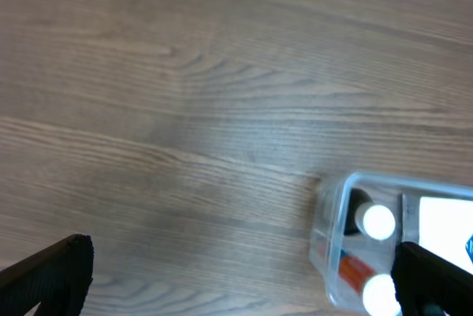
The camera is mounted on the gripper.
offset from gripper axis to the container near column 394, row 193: right: 19.8 centimetres, down: 16.7 centimetres
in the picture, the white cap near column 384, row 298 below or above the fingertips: below
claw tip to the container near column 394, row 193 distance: 37.2 centimetres
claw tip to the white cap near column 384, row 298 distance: 22.0 centimetres
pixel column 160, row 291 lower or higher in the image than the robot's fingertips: lower
